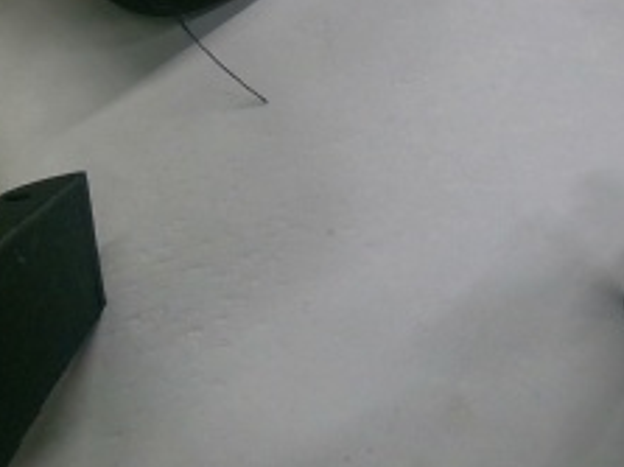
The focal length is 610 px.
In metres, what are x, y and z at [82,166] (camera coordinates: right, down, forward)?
(-0.041, -0.012, 0.110)

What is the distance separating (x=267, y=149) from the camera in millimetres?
111

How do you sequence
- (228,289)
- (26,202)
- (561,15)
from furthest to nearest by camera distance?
1. (561,15)
2. (228,289)
3. (26,202)

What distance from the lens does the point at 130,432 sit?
9.2cm

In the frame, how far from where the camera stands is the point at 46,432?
9.2 cm

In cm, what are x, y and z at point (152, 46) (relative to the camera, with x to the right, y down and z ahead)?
(-3.2, -3.7, 12.1)

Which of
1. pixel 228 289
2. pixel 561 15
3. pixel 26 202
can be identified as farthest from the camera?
pixel 561 15

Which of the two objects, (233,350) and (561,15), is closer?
(233,350)

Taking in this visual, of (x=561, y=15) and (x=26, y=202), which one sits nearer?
(x=26, y=202)

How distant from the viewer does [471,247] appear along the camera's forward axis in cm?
10.3

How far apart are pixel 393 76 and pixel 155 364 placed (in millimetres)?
69

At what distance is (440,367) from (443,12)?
0.07 meters

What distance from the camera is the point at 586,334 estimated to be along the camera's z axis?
0.10m

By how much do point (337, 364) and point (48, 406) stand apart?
0.04 meters

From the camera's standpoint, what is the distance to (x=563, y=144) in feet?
0.37

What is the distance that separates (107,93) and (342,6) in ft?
0.17

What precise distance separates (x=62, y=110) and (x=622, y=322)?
10.6cm

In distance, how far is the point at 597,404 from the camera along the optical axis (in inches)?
3.64

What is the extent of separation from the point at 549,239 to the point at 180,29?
3.22 inches

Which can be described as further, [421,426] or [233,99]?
[233,99]

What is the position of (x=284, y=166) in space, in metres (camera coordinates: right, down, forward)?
(-0.005, -0.012, 0.110)

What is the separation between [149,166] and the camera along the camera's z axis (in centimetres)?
11.0

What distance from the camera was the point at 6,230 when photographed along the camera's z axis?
0.237ft
